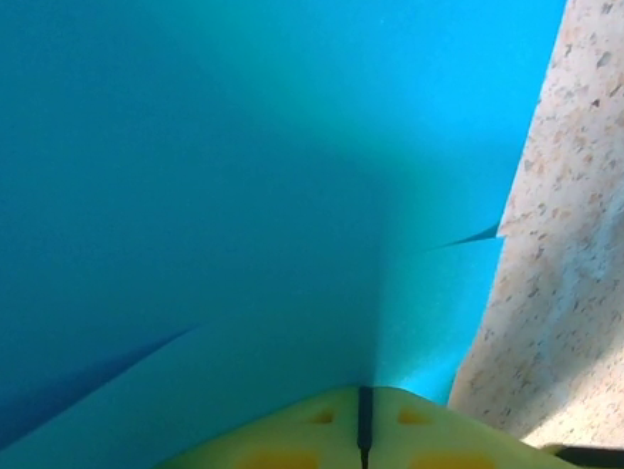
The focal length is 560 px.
**Is point column 584, row 47 further away from the camera than point column 400, row 13?**
Yes

**what is distance of point column 461, row 149 to the camera
In m, please.**
0.076

**how far point column 145, row 404 from point column 461, row 149
In m, please.**
0.052

**the depth at point column 414, row 415 in m?**
0.077

